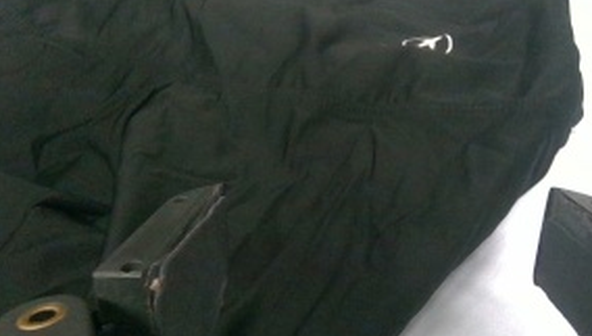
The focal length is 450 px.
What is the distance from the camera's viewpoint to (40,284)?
177mm

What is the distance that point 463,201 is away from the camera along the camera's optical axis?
0.505ft

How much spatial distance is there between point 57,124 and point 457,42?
0.193 metres

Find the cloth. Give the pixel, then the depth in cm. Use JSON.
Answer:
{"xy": [261, 130], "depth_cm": 20.0}

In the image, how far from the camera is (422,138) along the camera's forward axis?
0.570 feet

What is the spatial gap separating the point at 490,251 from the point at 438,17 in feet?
0.432

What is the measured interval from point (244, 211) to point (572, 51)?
0.470 feet

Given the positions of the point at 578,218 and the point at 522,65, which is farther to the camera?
the point at 522,65

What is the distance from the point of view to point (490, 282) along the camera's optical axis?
0.147 meters

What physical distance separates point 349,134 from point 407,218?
0.149ft

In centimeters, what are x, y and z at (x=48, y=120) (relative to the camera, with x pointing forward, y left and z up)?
(22.9, 11.8, 2.3)

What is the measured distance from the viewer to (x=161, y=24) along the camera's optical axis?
25.6 centimetres

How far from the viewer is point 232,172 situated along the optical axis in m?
0.190

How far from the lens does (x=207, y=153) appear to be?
0.198 meters

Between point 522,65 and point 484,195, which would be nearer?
point 484,195

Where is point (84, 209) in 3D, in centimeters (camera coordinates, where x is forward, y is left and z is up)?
(19.3, 8.6, -1.7)

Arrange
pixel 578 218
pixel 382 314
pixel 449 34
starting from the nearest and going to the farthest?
pixel 578 218 → pixel 382 314 → pixel 449 34

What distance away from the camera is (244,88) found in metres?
0.216
